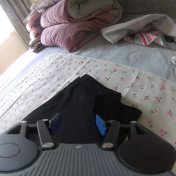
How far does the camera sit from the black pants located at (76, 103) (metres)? Around 0.254 m.
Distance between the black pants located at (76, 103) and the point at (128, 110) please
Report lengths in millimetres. Around 132 mm.
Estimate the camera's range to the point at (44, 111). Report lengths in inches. Around 9.7 in.
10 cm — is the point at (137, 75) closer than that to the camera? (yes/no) No.
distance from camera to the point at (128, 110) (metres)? Around 0.174 m.
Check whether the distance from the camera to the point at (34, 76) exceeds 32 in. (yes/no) No.
